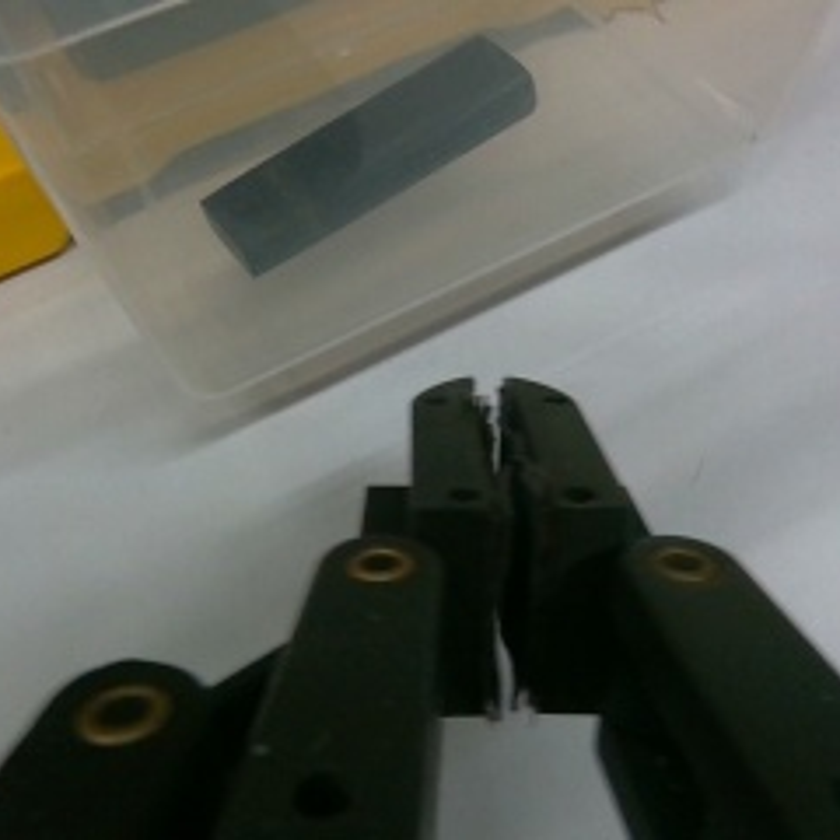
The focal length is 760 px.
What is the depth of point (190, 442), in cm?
14.2
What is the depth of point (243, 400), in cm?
14.6
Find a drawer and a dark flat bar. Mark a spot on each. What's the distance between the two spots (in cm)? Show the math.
Drawer: pixel (376, 264), depth ≈ 15.8 cm
Dark flat bar: pixel (365, 159), depth ≈ 13.2 cm
Offset in the image plane ≈ 1.3 cm
Depth offset = 15.8 − 13.2 = 2.6 cm
Straight-line distance = √(offset in the image plane² + depth offset²) = √(1.3² + 2.6²) = 2.9 cm
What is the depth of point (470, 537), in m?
0.076
